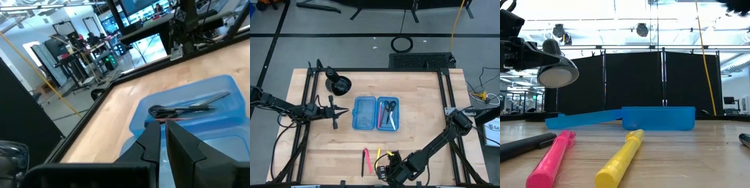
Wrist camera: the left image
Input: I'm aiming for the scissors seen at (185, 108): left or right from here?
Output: Right
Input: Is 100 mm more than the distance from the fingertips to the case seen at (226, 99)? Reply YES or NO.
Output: NO
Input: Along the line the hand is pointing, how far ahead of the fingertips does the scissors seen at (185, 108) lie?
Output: 240 mm
